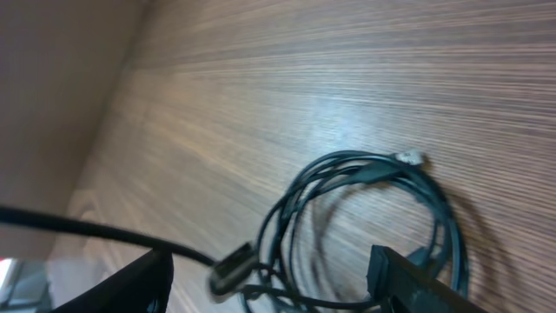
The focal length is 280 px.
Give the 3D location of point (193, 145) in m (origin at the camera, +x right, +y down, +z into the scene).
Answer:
(-0.108, -0.014, 0.371)

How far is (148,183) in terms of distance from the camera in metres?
0.427

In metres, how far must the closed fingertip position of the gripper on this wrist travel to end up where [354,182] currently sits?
0.123

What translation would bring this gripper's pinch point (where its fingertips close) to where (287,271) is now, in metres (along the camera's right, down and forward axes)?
(0.010, 0.058, 0.130)

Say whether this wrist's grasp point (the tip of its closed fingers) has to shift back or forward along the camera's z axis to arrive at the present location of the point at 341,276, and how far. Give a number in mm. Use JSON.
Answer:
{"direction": "forward", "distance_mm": 101}

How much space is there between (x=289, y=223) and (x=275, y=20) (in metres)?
0.231

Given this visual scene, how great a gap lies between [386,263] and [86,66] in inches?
29.83

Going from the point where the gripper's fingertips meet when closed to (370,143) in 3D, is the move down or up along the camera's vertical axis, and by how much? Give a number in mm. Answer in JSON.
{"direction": "up", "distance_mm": 44}

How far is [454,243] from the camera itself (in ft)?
0.496

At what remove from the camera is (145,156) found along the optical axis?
459mm

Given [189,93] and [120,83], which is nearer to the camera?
[189,93]

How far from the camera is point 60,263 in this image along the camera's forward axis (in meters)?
0.612

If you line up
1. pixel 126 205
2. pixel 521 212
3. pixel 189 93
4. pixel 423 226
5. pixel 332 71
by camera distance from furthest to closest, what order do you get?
pixel 126 205 → pixel 189 93 → pixel 332 71 → pixel 423 226 → pixel 521 212

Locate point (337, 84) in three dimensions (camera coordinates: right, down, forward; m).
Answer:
(0.054, -0.061, 0.242)

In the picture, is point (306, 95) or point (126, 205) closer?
point (306, 95)

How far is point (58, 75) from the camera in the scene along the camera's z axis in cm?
60.6

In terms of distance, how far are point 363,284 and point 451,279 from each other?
0.172ft

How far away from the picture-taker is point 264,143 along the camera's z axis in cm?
28.2

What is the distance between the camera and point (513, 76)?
0.526 feet

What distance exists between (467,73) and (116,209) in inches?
20.38

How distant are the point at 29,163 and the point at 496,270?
803 mm

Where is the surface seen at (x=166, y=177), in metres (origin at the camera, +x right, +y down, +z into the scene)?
(-0.153, 0.031, 0.396)

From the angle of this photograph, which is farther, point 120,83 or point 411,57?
point 120,83

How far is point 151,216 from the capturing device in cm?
39.5

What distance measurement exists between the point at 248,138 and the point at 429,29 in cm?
18.6

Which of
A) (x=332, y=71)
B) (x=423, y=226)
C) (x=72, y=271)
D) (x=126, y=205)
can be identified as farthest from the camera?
(x=72, y=271)

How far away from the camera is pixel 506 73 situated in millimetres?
163
